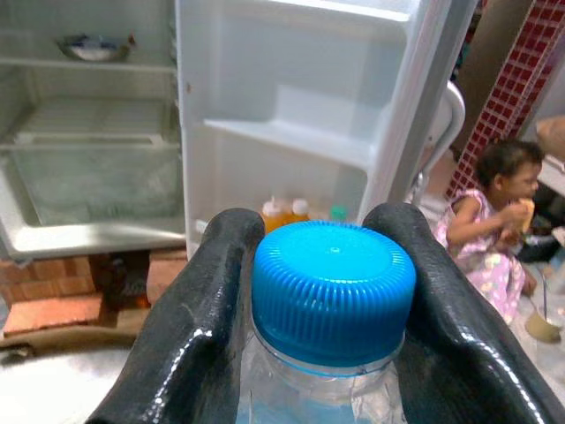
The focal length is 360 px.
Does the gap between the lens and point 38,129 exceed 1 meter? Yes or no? no
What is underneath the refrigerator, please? Bricks
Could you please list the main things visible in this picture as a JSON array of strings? ["bottle with a blue cap", "black gripper fingers", "open refrigerator", "bowl", "bottles in the refrigerator door", "bricks", "child", "red tiled wall"]
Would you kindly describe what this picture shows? A black gripper holds a clear bottle with a blue cap in front of an open, mostly empty refrigerator, while a small child sits eating on the right.
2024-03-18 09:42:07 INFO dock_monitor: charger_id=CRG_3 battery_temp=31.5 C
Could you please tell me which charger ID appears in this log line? The charger ID in the log line is CRG_3.
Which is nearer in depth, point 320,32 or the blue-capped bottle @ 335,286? I'd say the blue-capped bottle @ 335,286.
